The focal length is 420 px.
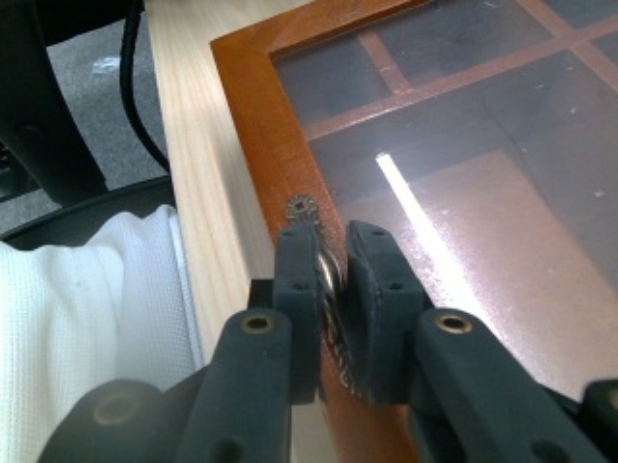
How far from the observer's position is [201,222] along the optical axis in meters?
0.218

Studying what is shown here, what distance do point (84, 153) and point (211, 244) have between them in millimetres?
312

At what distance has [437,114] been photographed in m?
0.200

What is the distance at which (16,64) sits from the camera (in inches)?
12.83

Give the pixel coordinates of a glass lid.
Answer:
[501, 193]

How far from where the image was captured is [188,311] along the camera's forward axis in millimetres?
273

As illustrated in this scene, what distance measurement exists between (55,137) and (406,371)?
0.430 m

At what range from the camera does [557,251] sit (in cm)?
16.5

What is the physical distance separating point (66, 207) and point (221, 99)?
269 millimetres

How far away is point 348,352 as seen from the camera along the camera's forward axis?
0.316 ft

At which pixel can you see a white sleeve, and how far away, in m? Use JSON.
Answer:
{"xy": [29, 338], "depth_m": 0.234}

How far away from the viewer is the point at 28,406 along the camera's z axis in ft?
0.691

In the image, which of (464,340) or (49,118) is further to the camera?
(49,118)

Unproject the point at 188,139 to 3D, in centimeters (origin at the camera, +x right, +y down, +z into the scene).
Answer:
(-7.3, -5.5, 25.0)

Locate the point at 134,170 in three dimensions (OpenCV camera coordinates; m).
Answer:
(-0.542, -0.189, 1.279)

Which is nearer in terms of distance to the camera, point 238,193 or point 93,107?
point 238,193

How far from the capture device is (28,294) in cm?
25.4

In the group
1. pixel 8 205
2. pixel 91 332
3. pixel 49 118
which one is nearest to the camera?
pixel 91 332

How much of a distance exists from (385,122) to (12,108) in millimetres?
338

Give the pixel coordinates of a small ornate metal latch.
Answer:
(306,207)
